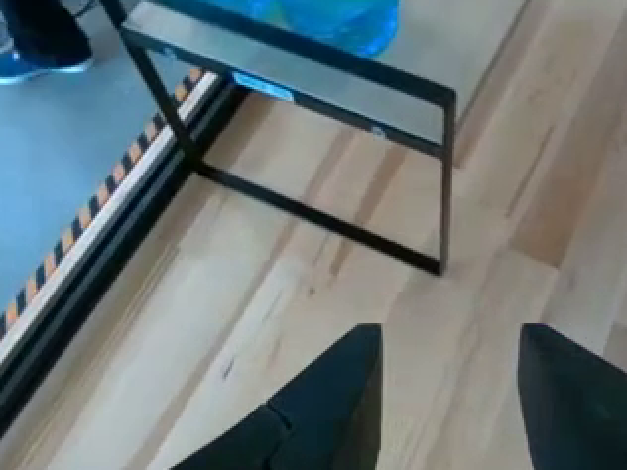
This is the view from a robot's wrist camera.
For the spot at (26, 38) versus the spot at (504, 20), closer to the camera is the spot at (504, 20).
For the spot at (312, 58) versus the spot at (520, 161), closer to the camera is the spot at (312, 58).
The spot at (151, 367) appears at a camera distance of 0.434 m.
